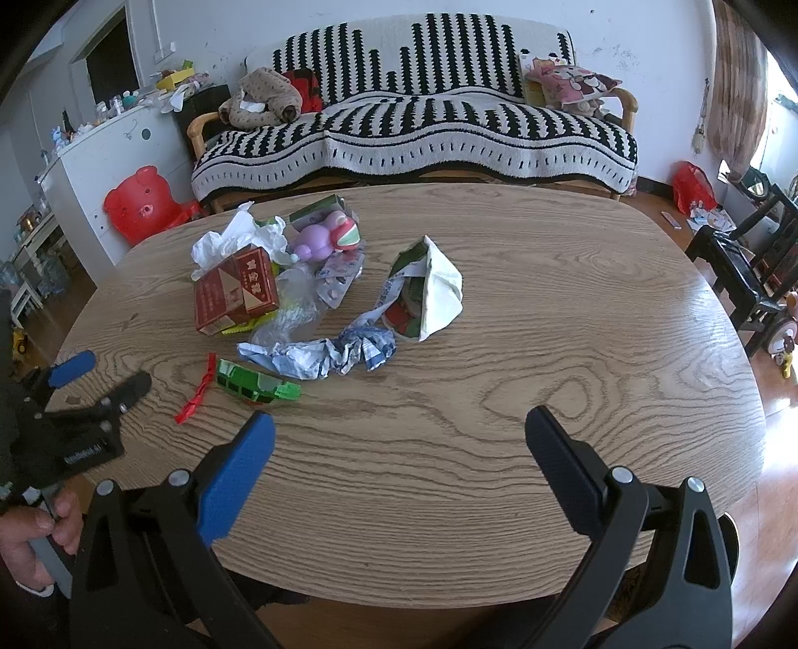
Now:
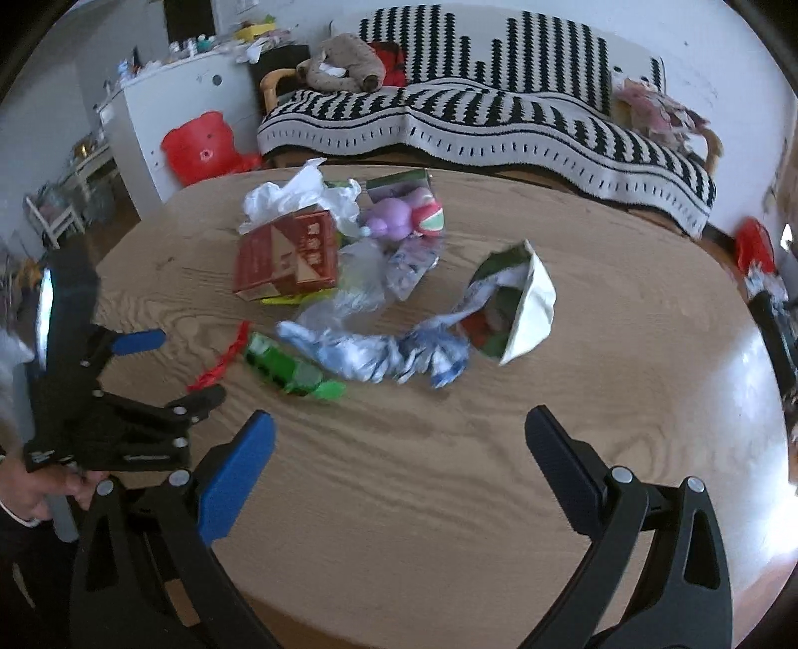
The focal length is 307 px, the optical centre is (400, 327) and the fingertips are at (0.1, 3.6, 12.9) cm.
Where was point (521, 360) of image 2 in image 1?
[441, 335]
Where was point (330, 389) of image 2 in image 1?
[288, 390]
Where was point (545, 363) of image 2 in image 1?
[465, 334]
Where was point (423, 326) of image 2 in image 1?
[353, 325]
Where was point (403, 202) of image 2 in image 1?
[322, 227]
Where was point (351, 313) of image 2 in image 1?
[293, 327]
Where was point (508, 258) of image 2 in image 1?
[414, 254]
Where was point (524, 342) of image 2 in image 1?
[438, 319]
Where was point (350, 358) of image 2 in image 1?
[298, 362]
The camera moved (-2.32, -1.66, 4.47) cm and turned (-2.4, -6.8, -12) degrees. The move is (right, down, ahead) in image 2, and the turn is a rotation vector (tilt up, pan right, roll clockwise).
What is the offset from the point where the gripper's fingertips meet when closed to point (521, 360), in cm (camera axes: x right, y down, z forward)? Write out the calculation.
Match in image 1: (441, 335)
Lens distortion: too large to triangulate
Estimated depth ≈ 22.1 cm
Right of the camera ≈ 9.3 cm
Down from the camera ≈ 2.5 cm
From the fingertips = (right, down, depth) - fingertips = (9.3, 2.5, 22.1) - (0.1, 3.6, 12.9) = (9.2, -1.1, 9.2) cm
Is that point where the fingertips would close? no
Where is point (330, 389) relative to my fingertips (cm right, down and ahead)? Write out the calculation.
Match in image 1: (288, 390)
Lens distortion: small
Corrected for the turn = (288, 390) rotated by (2.4, 6.8, 12) degrees = (319, 355)
Parallax in y = 355 - 389 = -34 px
Pixels from centre = 355 - 327 = 28 px
Depth = (focal length × move down - pixels from centre × move ahead) / parallax = (307 × (-1.66) - 28 × 4.47) / (-34) = (-509.62 - 125.16) / (-34) = -634.78 / (-34) = 18.7 cm
Right of the camera ≈ -4.4 cm
Down from the camera ≈ 3.9 cm
From the fingertips = (right, down, depth) - fingertips = (-4.4, 3.9, 18.7) - (0.1, 3.6, 12.9) = (-4.5, 0.3, 5.8) cm
Is that point where the fingertips would close? no
